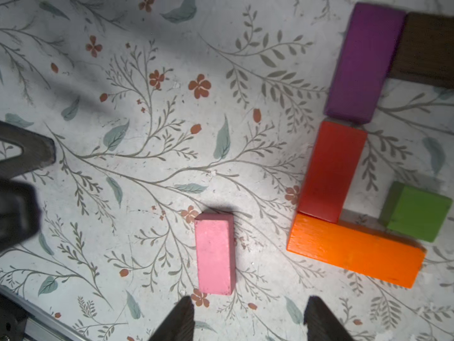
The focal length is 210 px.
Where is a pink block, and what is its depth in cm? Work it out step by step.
Position in the image: (216, 253)
Endpoints: (196, 254), (235, 252)
Apparent size = √((235 − 196)² + (254 − 252)²) = 39 px
True size ≈ 3.1 cm
Depth = focal length × true size ÷ apparent size = 210 × 3.1 ÷ 39 = 16.7 cm
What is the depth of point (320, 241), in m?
0.15
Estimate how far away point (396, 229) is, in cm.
14.3
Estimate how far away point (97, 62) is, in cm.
17.4
